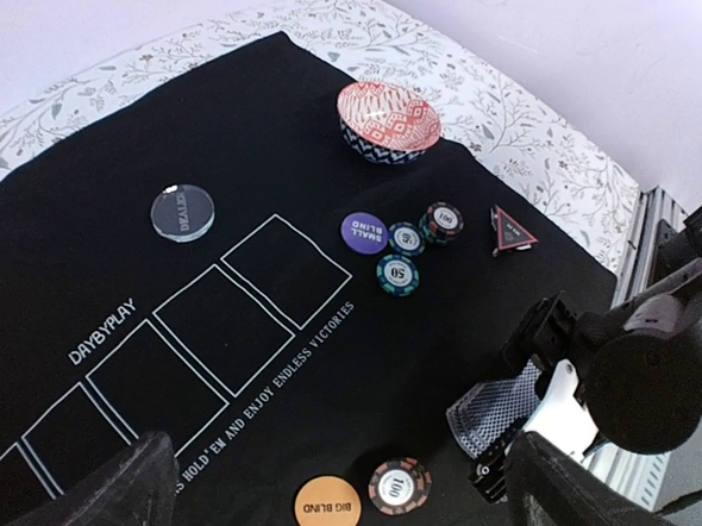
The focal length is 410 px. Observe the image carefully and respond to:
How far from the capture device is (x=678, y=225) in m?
0.576

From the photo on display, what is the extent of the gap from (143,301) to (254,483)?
0.169 meters

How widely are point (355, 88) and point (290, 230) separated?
18.6 cm

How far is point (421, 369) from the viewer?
0.333 metres

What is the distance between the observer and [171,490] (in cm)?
9.1

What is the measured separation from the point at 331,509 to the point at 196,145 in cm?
36.7

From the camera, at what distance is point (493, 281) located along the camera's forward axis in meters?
0.399

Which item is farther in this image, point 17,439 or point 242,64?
point 242,64

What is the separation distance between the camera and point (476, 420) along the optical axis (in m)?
0.316

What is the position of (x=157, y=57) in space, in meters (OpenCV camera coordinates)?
(-0.266, -0.283, 0.467)

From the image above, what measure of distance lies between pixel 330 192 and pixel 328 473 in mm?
264

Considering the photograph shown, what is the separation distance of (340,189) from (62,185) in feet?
0.960

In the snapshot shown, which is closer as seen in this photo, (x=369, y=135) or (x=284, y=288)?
(x=284, y=288)

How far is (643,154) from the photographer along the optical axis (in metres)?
0.614

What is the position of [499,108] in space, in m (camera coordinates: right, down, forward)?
(0.236, -0.243, 0.583)

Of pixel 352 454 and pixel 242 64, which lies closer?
pixel 352 454

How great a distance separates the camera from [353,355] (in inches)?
12.85

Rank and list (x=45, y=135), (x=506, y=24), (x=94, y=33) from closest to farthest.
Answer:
(x=45, y=135)
(x=94, y=33)
(x=506, y=24)

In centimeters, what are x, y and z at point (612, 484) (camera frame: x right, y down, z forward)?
(26.4, 22.4, 30.9)

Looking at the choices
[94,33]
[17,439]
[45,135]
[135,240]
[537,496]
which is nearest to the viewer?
[537,496]

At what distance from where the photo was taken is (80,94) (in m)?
0.404

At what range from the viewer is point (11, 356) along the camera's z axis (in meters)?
0.246

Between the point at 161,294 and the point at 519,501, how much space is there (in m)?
0.303
